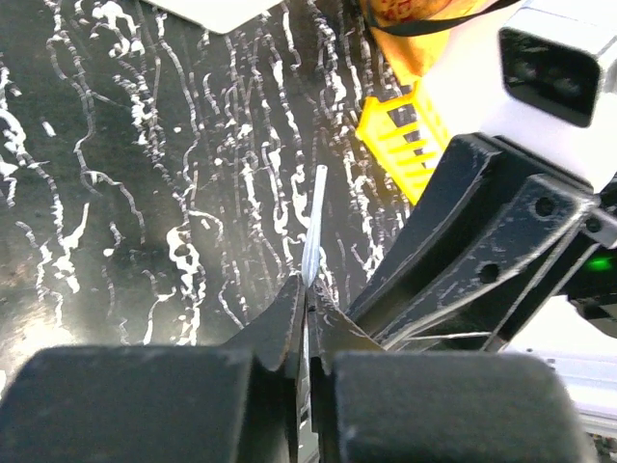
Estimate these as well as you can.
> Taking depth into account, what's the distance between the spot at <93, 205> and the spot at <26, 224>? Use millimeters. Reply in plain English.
It comes to 44 mm.
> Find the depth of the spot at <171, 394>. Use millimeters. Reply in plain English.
Roughly 31 mm.
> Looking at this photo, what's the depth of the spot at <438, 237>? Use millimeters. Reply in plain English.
167 mm or so.
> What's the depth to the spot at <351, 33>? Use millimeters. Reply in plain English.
About 584 mm.
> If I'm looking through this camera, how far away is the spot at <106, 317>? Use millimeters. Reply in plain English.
I'd estimate 278 mm.
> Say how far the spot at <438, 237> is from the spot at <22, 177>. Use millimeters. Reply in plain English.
roughly 264 mm
